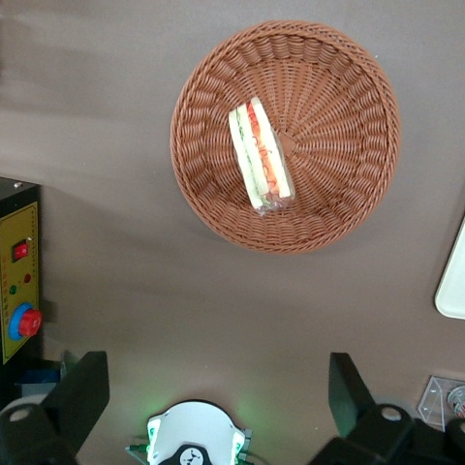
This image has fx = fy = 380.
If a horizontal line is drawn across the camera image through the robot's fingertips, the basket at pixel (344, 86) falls above it.
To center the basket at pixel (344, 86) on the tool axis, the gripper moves 0.138 m to the right and 0.193 m up.
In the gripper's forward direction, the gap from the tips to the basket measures 0.363 m.
